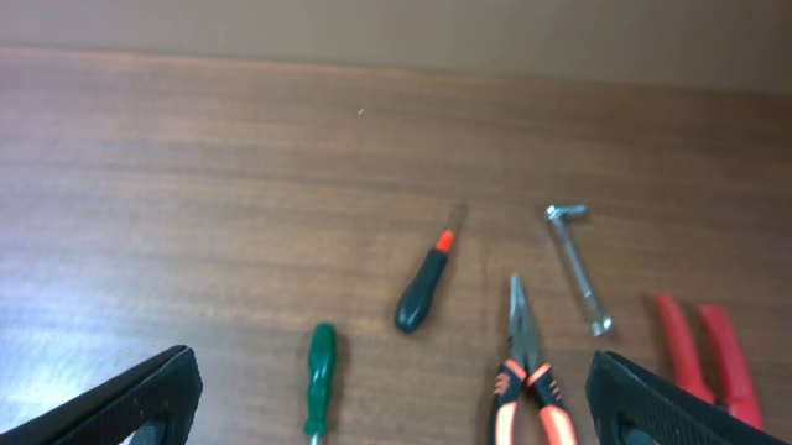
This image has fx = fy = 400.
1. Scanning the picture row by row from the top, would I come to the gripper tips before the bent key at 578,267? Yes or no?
No
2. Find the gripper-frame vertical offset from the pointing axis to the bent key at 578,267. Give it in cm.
10.2 cm down
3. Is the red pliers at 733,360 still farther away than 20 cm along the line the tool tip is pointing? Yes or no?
No
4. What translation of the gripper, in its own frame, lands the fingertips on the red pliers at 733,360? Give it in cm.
23.7 cm right; 13.2 cm down; 14.2 cm forward
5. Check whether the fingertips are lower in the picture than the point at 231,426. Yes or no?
No
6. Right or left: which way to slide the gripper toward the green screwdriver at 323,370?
Left
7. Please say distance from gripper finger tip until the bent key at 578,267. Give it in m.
Roughly 0.284 m
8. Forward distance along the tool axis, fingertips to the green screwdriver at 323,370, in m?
Roughly 0.126 m
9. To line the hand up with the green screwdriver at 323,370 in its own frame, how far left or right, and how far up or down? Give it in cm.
4.6 cm left; 12.7 cm down
